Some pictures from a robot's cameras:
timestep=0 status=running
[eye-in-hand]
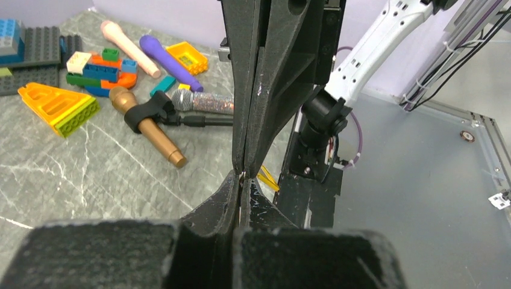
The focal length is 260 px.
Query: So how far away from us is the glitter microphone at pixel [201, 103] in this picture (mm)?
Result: 577
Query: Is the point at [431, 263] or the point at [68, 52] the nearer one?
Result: point at [431, 263]
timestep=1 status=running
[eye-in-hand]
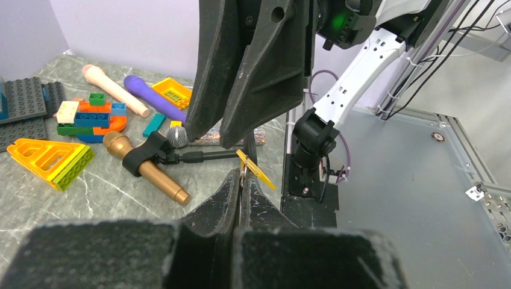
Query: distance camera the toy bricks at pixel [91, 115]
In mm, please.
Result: 552
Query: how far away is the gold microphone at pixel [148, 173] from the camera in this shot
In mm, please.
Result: 516
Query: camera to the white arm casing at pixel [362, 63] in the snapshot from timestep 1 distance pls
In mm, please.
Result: 472
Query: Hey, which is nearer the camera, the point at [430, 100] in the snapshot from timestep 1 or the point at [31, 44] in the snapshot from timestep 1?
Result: point at [31, 44] in the snapshot from timestep 1
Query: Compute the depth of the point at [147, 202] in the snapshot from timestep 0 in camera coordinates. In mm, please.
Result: 454
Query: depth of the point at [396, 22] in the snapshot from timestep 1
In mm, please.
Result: 438
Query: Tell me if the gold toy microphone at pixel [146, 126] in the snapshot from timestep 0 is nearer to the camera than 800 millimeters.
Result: Yep
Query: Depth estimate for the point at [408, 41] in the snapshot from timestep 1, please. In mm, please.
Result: 446
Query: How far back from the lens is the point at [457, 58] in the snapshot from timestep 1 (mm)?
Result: 825
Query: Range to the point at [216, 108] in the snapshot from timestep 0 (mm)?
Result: 586
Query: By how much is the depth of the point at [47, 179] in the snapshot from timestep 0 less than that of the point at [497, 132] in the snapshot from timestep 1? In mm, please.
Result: 568
